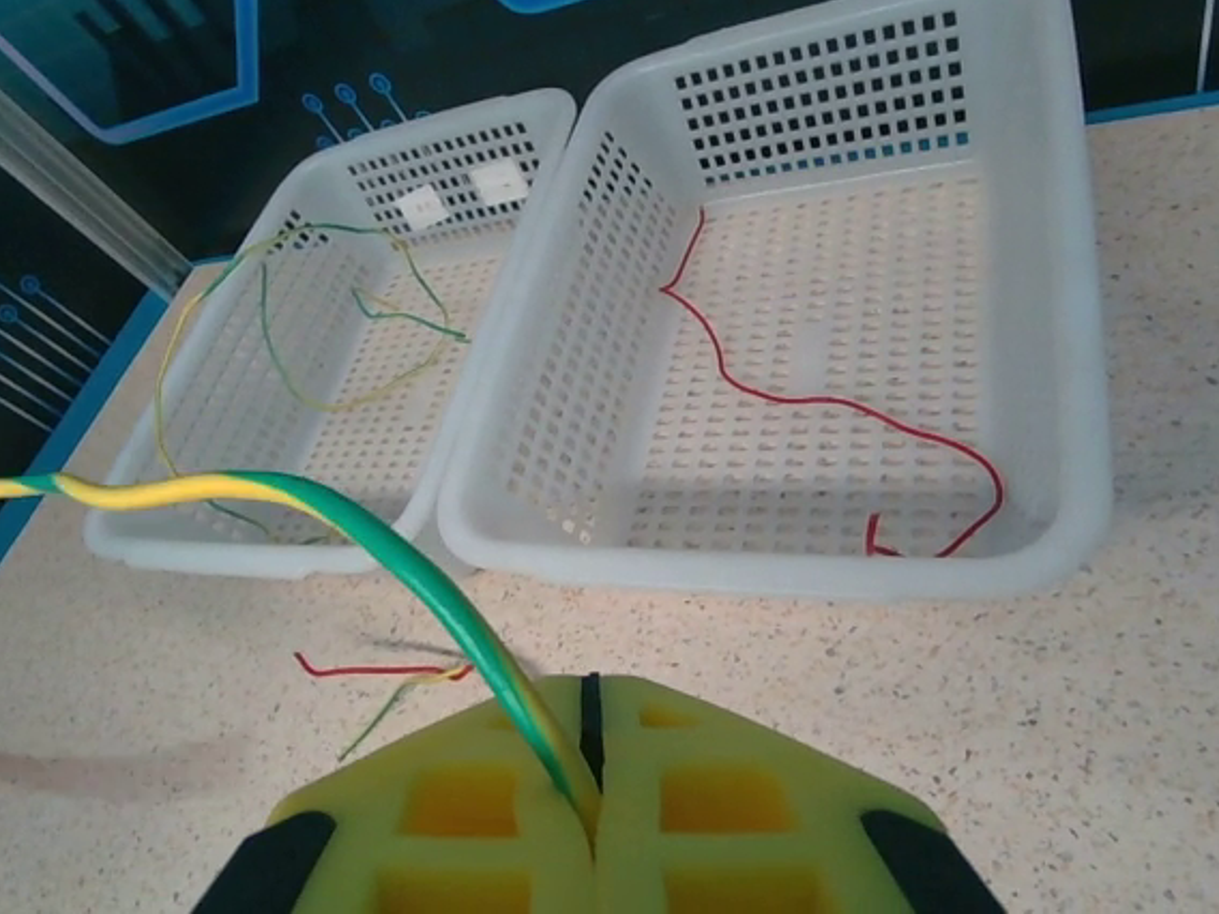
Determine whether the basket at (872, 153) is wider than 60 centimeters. no
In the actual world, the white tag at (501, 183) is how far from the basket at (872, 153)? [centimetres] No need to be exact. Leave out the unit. 26
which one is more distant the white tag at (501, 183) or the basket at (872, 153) white tag
